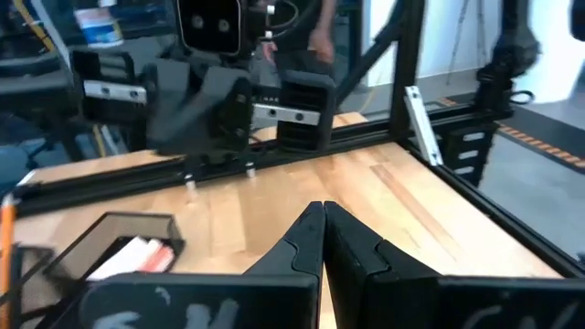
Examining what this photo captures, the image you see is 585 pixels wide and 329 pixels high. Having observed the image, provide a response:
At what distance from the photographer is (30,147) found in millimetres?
2476

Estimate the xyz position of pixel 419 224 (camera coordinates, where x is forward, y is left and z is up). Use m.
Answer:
(0.403, -0.169, -0.077)

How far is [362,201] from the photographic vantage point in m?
0.454

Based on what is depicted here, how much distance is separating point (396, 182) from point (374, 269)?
0.453 metres

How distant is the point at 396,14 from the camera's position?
481 mm

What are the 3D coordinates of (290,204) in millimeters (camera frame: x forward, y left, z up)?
(462, 8, -57)

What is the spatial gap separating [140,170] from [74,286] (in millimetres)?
279

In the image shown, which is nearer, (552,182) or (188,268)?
(188,268)

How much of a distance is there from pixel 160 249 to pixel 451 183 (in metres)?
0.441

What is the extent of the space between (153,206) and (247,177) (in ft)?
0.532

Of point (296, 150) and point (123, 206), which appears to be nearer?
point (296, 150)

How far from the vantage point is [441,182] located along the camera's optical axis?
48.0 cm

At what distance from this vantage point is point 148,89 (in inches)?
8.31

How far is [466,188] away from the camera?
1.493 feet

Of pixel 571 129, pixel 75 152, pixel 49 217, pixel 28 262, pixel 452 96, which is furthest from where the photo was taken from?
pixel 452 96

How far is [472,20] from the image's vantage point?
3.109m

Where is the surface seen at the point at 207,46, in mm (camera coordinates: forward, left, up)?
(209, 62, 86)

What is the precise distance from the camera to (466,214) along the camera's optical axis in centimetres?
41.2

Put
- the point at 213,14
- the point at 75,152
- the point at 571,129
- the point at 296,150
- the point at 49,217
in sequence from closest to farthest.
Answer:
the point at 213,14
the point at 296,150
the point at 49,217
the point at 75,152
the point at 571,129

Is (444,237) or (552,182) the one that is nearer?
(444,237)

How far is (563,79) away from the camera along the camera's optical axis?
7.494 feet

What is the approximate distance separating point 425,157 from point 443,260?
0.232 meters

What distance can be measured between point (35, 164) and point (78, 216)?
2510 mm
